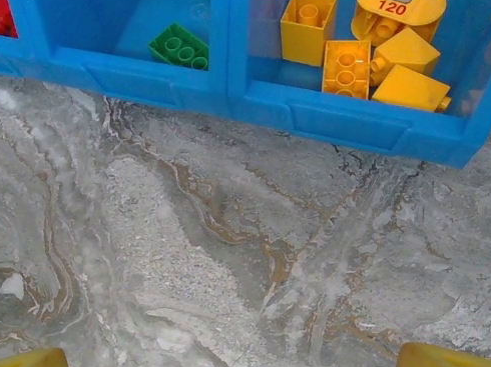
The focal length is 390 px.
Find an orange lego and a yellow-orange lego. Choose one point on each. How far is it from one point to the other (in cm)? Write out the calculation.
Orange lego: pixel (346, 64), depth ≈ 27.9 cm
Yellow-orange lego: pixel (309, 17), depth ≈ 27.7 cm
Offset across the image ≈ 4.3 cm
Depth offset = 27.9 - 27.7 = 0.2 cm
Distance = sqrt(offset across the image^2 + depth offset^2) = sqrt(4.3^2 + 0.2^2) = 4.3 cm
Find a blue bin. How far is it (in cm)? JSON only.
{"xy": [85, 27], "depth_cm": 30.9}
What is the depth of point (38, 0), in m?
0.262
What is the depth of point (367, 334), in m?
0.242
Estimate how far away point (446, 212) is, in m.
0.258
